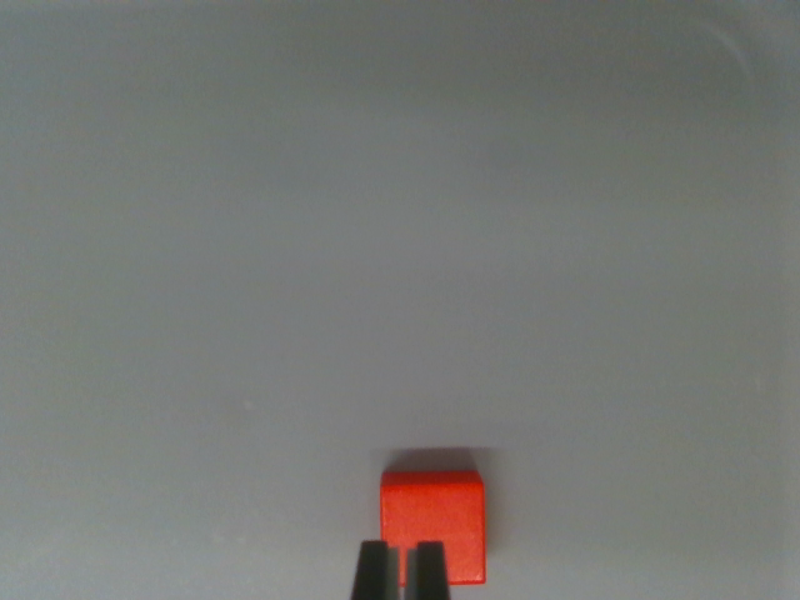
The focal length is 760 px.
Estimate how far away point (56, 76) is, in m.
0.329
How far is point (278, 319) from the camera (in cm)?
33.8
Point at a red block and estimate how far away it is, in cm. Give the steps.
Pixel: (434, 505)
Opposite edges: (381, 528), (484, 528)
Apparent size = 484 - 381 = 103 px
True size ~ 4.4 cm
Depth = focal length * true size / apparent size = 760 * 4.4 / 103 = 32.5 cm
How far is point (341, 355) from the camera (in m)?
0.340
